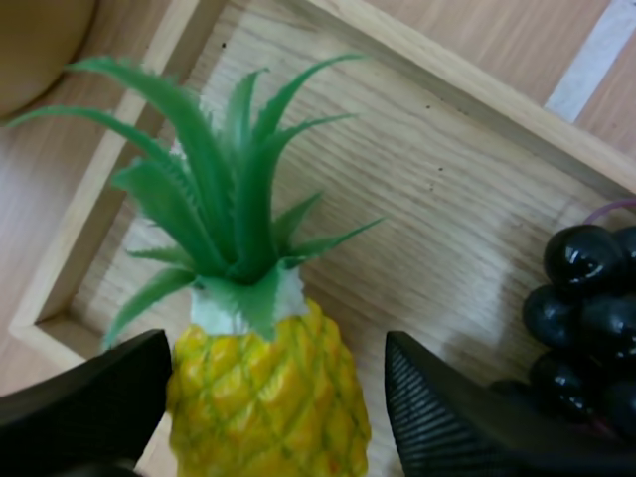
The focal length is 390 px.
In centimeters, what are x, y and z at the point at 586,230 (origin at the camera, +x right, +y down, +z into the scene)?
(7.6, -0.3, 10.9)

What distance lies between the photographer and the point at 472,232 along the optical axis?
13.4cm

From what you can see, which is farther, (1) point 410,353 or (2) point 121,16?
(2) point 121,16

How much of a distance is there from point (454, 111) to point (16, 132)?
0.175 m

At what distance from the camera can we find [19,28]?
0.393 feet

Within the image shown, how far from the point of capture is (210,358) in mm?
91

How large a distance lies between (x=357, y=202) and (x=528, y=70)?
76 millimetres

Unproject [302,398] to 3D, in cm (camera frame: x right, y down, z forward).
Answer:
(-0.4, 3.5, 8.7)

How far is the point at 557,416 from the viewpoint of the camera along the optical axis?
114mm

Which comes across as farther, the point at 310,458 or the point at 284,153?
the point at 284,153

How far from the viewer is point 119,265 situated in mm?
151

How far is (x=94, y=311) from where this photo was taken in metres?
0.154

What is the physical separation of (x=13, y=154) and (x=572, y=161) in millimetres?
211

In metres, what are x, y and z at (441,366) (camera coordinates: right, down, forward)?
(0.028, 0.029, 0.090)

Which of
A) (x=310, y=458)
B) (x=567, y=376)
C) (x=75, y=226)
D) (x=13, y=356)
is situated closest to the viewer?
(x=310, y=458)

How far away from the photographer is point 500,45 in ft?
0.443

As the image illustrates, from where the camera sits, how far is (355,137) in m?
0.136

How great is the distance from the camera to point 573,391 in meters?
0.112

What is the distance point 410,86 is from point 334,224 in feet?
0.176

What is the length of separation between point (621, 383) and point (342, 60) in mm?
125

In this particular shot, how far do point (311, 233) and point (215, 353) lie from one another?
0.203 ft

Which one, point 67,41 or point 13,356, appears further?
point 13,356

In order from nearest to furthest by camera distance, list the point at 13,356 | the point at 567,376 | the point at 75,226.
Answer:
the point at 567,376, the point at 75,226, the point at 13,356
